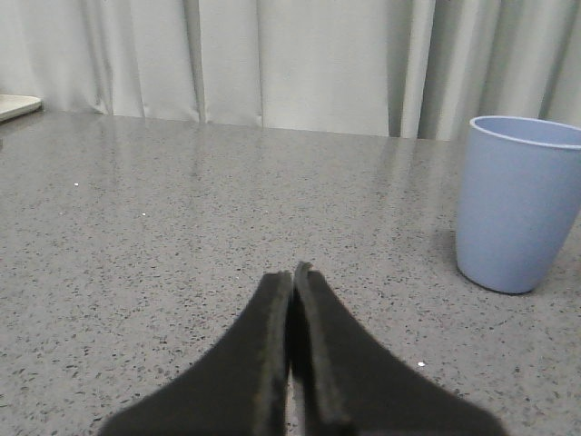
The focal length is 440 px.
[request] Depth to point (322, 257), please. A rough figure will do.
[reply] about 326 mm
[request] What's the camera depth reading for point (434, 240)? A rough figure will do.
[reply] about 365 mm
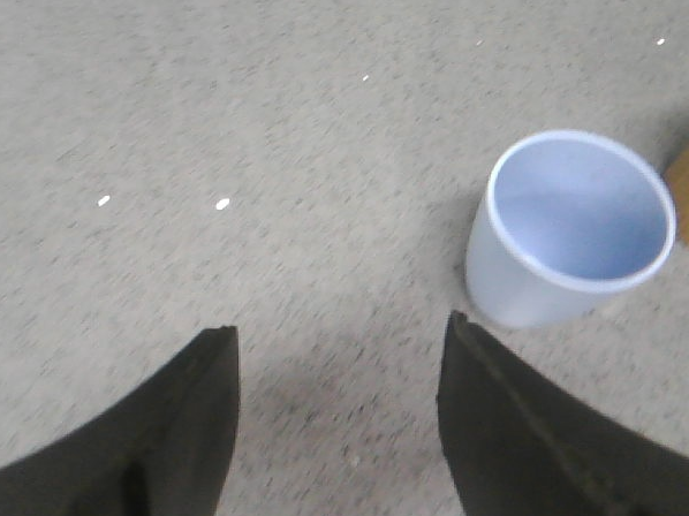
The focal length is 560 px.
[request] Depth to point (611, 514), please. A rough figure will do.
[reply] about 64 mm
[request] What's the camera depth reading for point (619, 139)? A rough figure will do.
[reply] about 382 mm
